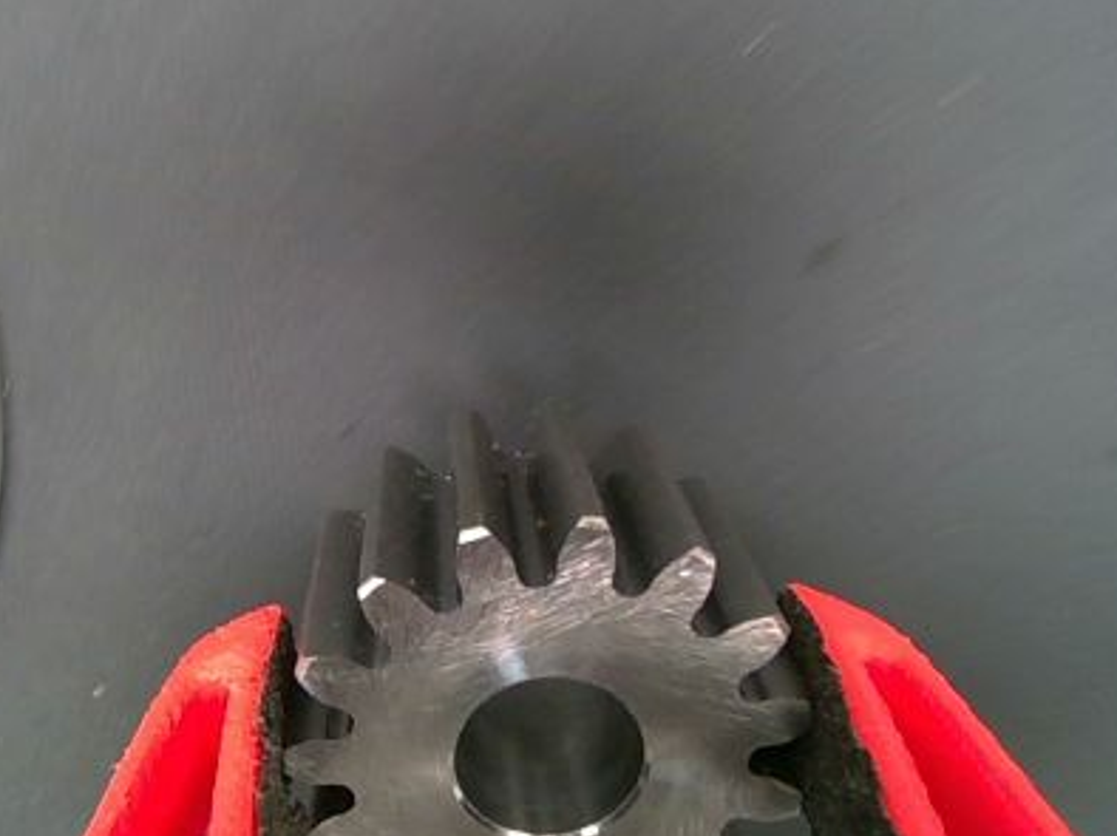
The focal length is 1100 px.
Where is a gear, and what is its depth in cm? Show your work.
Position in the image: (537, 650)
Opposite edges: (297, 662), (805, 716)
Size in the image = sqrt((805 - 297)^2 + (716 - 662)^2) = 511 px
Real size ≈ 3.9 cm
Depth = focal length * real size / size in the image = 1100 * 3.9 / 511 = 8.4 cm
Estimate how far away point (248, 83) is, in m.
0.12
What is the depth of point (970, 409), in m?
0.13
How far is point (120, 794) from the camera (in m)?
0.07
